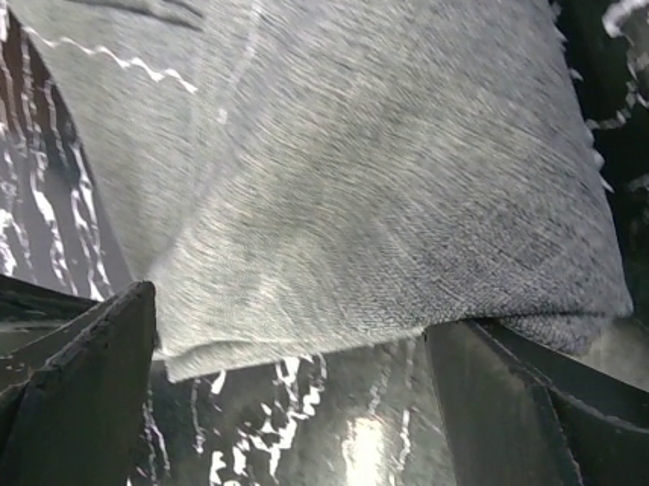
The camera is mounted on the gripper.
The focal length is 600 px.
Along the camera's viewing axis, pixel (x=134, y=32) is 0.236m out.
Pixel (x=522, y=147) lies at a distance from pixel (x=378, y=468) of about 0.137m.
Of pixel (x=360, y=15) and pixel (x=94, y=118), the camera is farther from pixel (x=94, y=118).
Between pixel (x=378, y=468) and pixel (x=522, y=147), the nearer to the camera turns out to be pixel (x=522, y=147).
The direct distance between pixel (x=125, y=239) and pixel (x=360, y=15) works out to 0.181m.
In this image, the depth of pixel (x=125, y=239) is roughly 0.277m.
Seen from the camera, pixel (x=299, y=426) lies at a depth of 0.242m.
